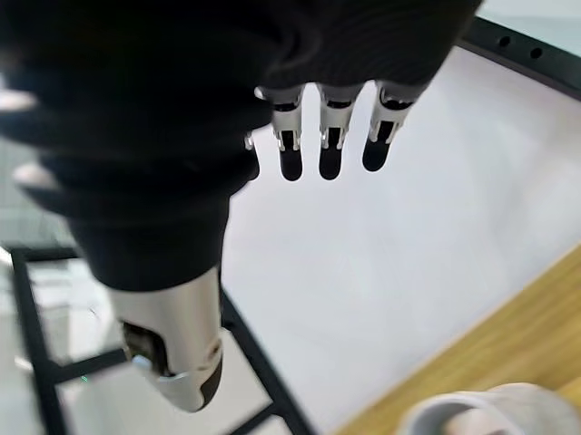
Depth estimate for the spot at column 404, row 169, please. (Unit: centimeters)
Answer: ~34.4 cm
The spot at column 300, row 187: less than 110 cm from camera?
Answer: yes
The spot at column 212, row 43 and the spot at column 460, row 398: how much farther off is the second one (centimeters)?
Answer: ~14.1 cm
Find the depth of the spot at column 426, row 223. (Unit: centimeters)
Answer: ~32.9 cm
